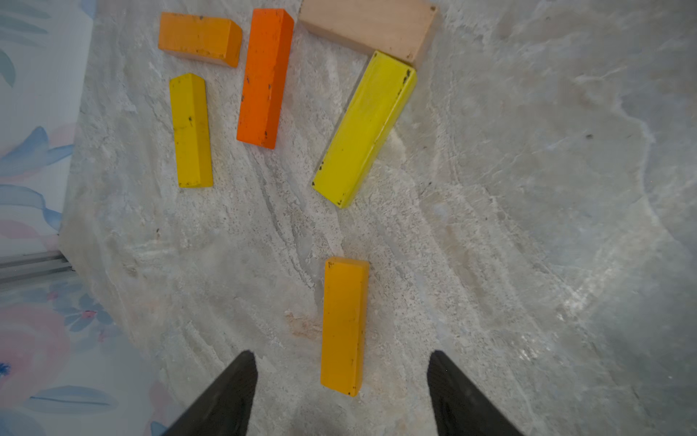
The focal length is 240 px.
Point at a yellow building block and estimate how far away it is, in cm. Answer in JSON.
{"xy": [187, 87], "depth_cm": 21.0}
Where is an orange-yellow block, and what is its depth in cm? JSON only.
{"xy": [272, 21], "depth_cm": 17.2}
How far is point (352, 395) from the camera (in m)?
0.176
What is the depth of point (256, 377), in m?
0.095
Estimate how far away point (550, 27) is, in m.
0.126
